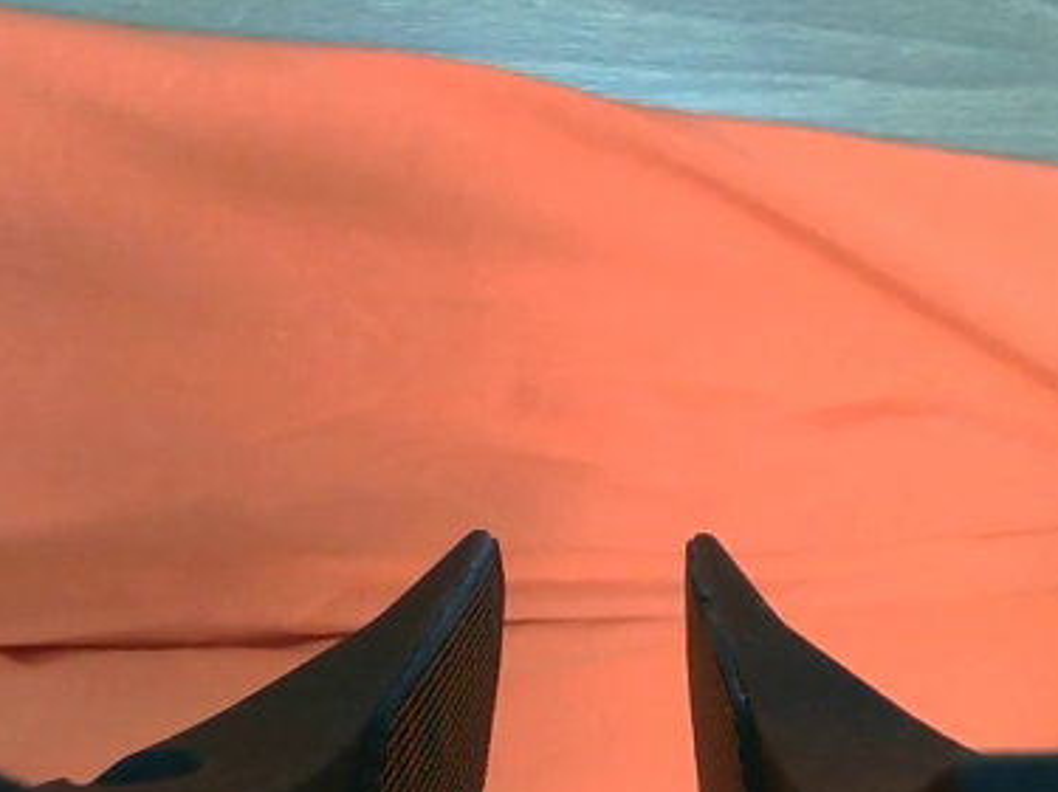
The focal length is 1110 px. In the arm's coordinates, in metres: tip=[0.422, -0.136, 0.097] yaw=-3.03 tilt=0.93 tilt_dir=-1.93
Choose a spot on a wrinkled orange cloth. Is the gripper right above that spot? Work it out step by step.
Wrinkled orange cloth: pixel (148, 339)
Where the gripper would land: (396, 486)
Gap right in the picture ≈ -0.043 m
Gap up in the picture ≈ 0.029 m
Picture right, in the arm's axes = (cos(yaw), sin(yaw)) = (cos(-3.03), sin(-3.03)) = (-0.994, -0.111)
Picture up, in the arm's axes = (-sin(yaw), cos(yaw)) = (0.111, -0.994)
Move = gap right × picture right + gap up × picture up = -0.043 × (-0.994, -0.111) + 0.029 × (0.111, -0.994) = (0.046, -0.024) m
Target = tip + move = (0.422, -0.136) + (0.046, -0.024) = (0.468, -0.160) m
Distance to move = √(0.046² + (-0.024)²) = 0.052 m
Lined up (within 0.02 m)? 0.052 ≥ 0.02, so no
